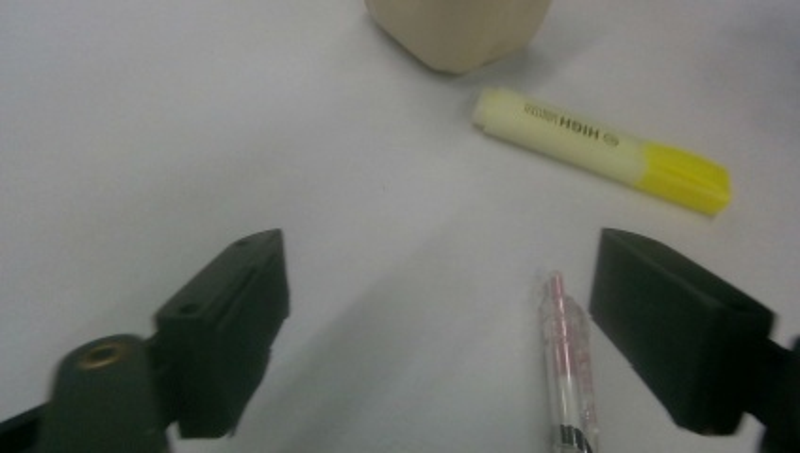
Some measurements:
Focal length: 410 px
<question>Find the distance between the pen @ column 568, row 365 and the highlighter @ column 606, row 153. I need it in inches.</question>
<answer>3.8 inches.</answer>
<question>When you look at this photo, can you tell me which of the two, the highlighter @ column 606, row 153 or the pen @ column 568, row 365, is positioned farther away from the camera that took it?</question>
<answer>The highlighter.</answer>
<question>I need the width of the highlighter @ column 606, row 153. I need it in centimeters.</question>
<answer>2.1 centimeters.</answer>
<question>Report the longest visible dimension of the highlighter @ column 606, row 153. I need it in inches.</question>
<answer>4.8 inches.</answer>
